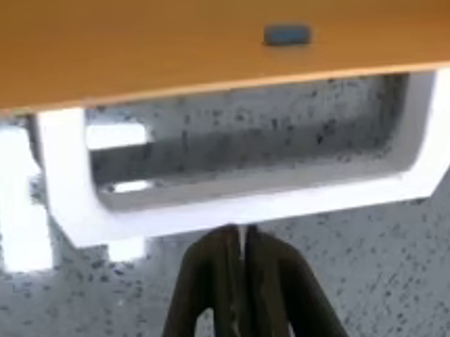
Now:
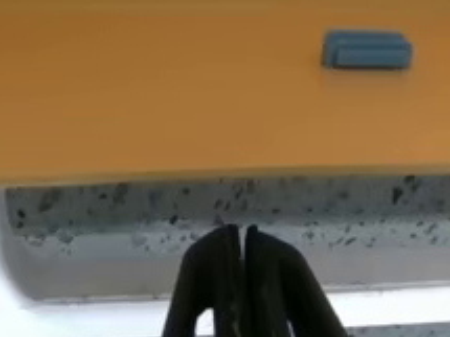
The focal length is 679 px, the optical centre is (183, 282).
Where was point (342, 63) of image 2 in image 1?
[273, 42]
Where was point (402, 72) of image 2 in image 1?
[308, 45]
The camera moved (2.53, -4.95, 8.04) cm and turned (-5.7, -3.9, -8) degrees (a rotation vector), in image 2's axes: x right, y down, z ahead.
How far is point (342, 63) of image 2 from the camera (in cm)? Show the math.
In image 1: (273, 42)
Lens distortion: small
Without the rotation = (273, 42) rotated by (5.7, 3.9, 8) degrees = (365, -21)
Disparity in y = -21 − 63 = -84 px
Pixels from centre = -21 − 282 = -303 px
Depth = (focal length × move down − pixels from centre × move ahead) ÷ disparity = (679 × (-4.95) − (-303) × 8.04) ÷ (-84) = (-3361.05 − (-2436.12)) ÷ (-84) = -924.93 ÷ (-84) = 11.0 cm
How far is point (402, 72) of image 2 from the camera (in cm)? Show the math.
In image 1: (308, 45)
Lens distortion: small
Without the rotation = (308, 45) rotated by (5.7, 3.9, 8) degrees = (401, -14)
Disparity in y = -14 − 72 = -86 px
Pixels from centre = -14 − 282 = -296 px
Depth = (focal length × move down − pixels from centre × move ahead) ÷ disparity = (679 × (-4.95) − (-296) × 8.04) ÷ (-86) = (-3361.05 − (-2379.84)) ÷ (-86) = -981.21 ÷ (-86) = 11.4 cm
